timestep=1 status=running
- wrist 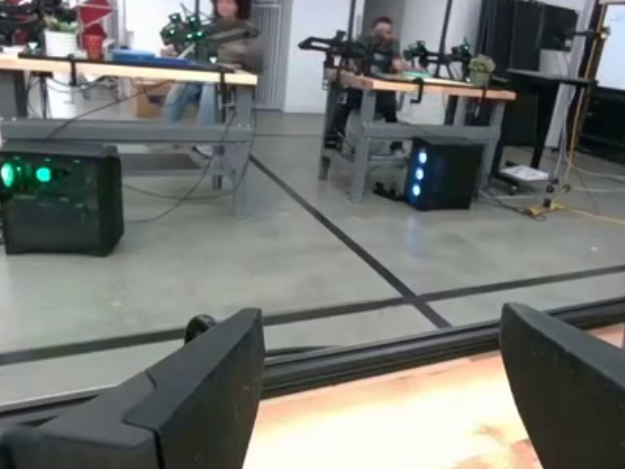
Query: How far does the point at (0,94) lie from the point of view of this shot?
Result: About 2.57 m.
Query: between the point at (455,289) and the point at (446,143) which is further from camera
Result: The point at (446,143).
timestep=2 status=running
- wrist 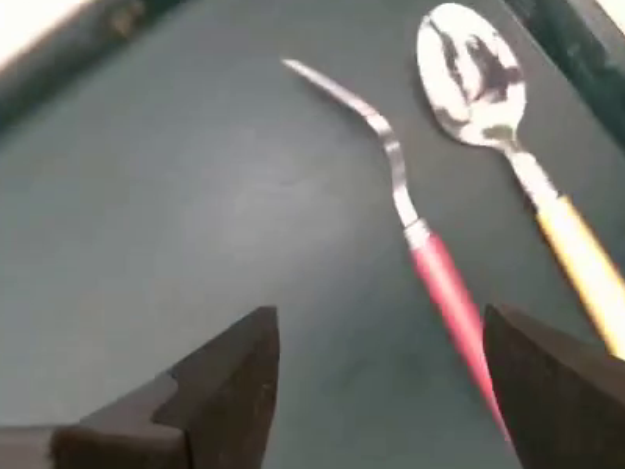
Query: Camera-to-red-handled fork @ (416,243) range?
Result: About 0.23 m.
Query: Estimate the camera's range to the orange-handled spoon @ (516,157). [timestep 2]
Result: About 0.23 m.
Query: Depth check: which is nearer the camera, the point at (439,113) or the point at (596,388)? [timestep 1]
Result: The point at (596,388).
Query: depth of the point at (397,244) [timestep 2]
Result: About 0.23 m.
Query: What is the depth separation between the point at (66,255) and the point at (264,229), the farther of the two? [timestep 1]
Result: About 0.57 m.
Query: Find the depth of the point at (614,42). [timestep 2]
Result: About 0.21 m.
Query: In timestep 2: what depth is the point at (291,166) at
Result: About 0.24 m.
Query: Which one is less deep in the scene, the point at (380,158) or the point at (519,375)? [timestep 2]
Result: The point at (519,375).
